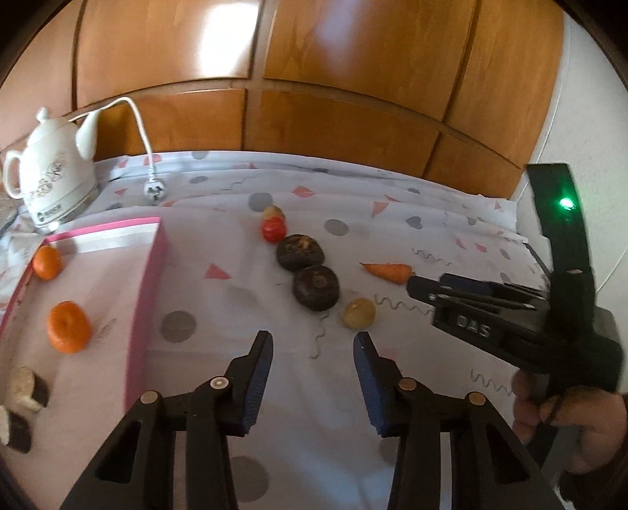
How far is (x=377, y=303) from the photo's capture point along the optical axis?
0.737 ft

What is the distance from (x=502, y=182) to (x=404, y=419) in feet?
2.401

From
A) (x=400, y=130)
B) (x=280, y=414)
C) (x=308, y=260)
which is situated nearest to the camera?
(x=280, y=414)

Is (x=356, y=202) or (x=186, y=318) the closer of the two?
(x=186, y=318)

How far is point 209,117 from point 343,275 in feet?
1.137

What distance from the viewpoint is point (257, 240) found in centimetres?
24.8

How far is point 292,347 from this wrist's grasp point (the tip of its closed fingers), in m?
0.049

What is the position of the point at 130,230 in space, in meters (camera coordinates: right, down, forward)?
(-0.187, -0.044, 0.195)

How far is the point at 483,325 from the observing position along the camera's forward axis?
9.0 cm

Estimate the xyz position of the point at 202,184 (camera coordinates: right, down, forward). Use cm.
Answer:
(-16.4, -13.3, 31.8)

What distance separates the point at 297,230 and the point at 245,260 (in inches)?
3.11

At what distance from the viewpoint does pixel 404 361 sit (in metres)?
0.182

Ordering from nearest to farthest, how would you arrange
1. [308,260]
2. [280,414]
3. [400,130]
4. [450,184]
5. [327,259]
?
[280,414]
[308,260]
[327,259]
[400,130]
[450,184]

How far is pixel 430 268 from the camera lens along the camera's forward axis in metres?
0.283

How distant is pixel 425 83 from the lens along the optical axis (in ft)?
1.029

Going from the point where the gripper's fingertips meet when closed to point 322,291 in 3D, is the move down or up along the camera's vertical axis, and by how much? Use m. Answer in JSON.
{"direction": "up", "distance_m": 0.020}

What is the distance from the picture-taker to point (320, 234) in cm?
28.0

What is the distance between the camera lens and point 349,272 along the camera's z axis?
247mm

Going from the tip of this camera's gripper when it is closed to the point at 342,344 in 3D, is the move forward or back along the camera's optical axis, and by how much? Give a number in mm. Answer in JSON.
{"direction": "forward", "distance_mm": 53}

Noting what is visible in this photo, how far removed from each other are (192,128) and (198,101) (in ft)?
0.173

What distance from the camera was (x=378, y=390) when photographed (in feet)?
0.240

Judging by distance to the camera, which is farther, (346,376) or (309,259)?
(309,259)

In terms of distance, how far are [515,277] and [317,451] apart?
0.436m

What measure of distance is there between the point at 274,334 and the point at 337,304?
66mm

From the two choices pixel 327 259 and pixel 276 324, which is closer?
pixel 276 324

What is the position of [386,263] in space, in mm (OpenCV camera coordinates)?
(87, -11, 270)

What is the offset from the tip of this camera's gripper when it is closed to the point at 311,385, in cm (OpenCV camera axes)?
(0.0, 4.3, 2.3)
